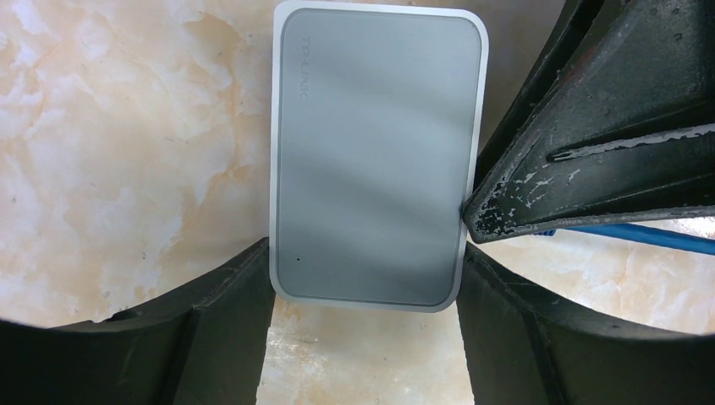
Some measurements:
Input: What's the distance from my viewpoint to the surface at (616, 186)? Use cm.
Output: approximately 10.5 cm
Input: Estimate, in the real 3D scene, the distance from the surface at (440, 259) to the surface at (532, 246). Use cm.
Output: approximately 6.4 cm
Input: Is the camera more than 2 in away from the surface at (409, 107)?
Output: yes
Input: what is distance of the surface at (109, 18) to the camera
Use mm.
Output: approximately 135 mm
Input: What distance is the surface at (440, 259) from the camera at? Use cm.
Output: approximately 12.9 cm
